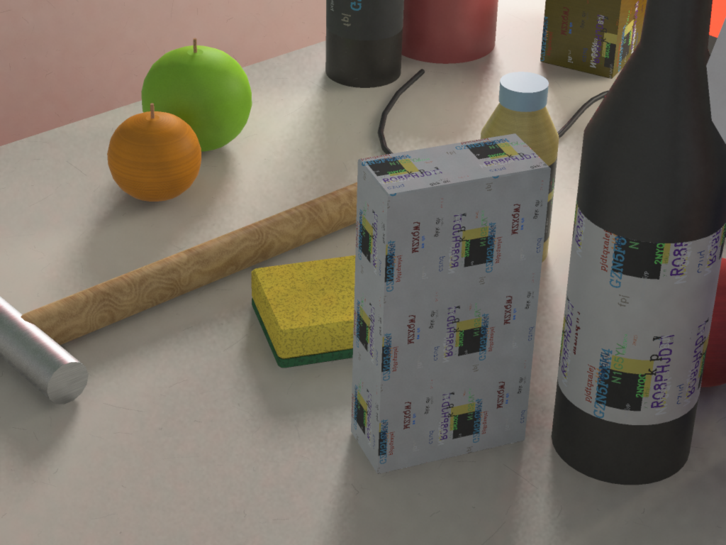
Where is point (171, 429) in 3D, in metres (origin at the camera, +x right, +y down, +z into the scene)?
(-0.105, 0.087, 0.906)

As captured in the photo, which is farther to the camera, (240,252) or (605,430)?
(240,252)

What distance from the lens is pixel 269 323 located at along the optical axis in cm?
96.7

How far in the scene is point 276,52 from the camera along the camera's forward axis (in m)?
1.612

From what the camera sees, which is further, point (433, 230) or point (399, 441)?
point (399, 441)

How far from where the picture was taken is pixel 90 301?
3.181ft

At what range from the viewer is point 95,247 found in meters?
1.067

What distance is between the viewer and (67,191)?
1.129 metres

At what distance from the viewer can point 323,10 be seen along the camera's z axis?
1.630 meters

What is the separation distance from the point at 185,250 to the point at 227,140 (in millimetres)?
163

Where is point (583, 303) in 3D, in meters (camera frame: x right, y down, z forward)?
(0.112, 0.016, 0.835)

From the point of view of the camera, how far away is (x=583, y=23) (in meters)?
1.293

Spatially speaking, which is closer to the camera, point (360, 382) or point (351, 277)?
point (360, 382)

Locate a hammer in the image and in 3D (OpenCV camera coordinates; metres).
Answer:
(152, 288), at (-0.127, 0.010, 0.992)

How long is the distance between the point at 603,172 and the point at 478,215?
0.065 m

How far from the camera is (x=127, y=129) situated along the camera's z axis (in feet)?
3.585

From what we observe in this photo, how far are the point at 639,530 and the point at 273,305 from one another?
0.841 ft

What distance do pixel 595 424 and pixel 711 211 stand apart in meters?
0.137
